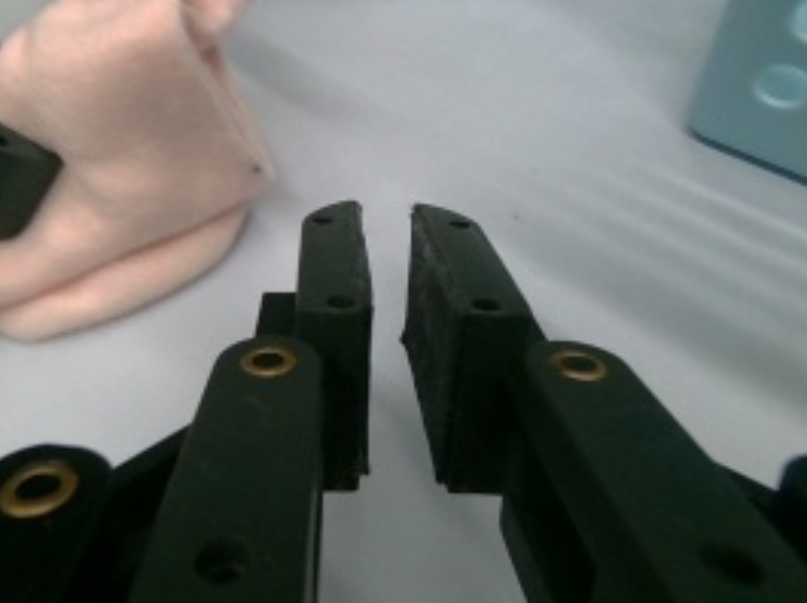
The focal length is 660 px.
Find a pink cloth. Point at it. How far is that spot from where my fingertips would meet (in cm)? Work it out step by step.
Where the fingertips would meet: at (383, 276), depth ~ 11.2 cm
Pink cloth: at (102, 80), depth ~ 11.1 cm
Ahead = object depth - fingertip depth = 11.1 - 11.2 = -0.1 cm
Right of the fingertips ~ -4.7 cm
Down from the fingertips ~ -3.3 cm
Total distance = sqrt(ahead**2 + right**2 + down**2) = sqrt((-0.1)**2 + (-4.7)**2 + (-3.3)**2) = 5.7 cm
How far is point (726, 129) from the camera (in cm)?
13.6
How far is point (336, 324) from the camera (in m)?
0.069
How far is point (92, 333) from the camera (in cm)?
13.8
